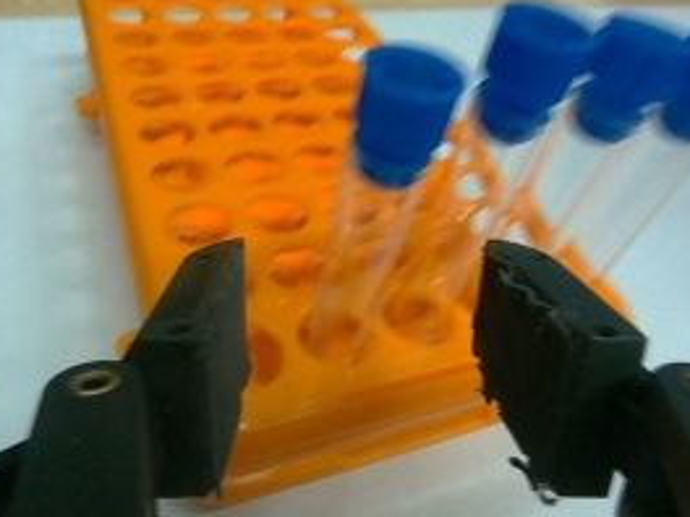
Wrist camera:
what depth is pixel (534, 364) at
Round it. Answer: 8 centimeters
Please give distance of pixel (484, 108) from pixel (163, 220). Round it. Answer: 9 centimeters
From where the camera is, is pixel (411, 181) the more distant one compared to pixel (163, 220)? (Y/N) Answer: N
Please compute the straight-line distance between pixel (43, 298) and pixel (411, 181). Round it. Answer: 15 centimeters
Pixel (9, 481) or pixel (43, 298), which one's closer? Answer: pixel (9, 481)
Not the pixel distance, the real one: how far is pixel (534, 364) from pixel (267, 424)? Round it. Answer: 6 centimeters
